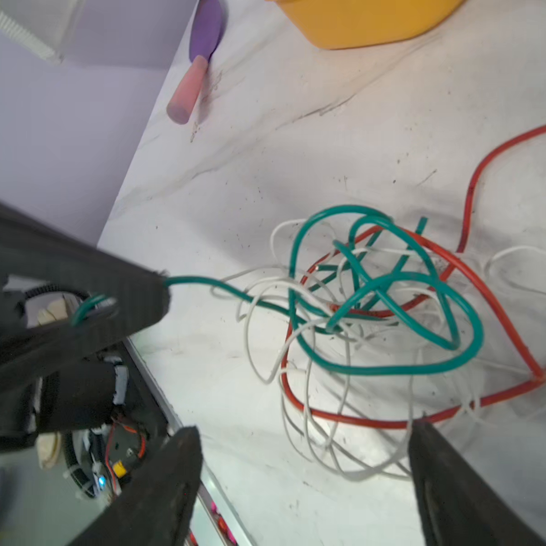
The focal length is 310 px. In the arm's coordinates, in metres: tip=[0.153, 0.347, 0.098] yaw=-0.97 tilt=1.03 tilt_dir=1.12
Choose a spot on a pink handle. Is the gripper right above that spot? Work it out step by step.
Pink handle: at (182, 103)
Where the gripper would land: (401, 420)
Offset right in the image: about -0.202 m
Offset up in the image: about 0.297 m
Image right, in the arm's axes = (cos(yaw), sin(yaw)) = (cos(-0.97), sin(-0.97)) = (0.565, -0.825)
Image up, in the arm's axes = (-sin(yaw), cos(yaw)) = (0.825, 0.565)
Move = offset right * image right + offset up * image up = -0.202 * (0.565, -0.825) + 0.297 * (0.825, 0.565) = (0.131, 0.334) m
New position = tip + move = (0.153, 0.347) + (0.131, 0.334) = (0.284, 0.681) m
Distance to move = sqrt(0.131^2 + 0.334^2) = 0.359 m
Lined up (within 0.02 m)? 0.359 >= 0.02, so no
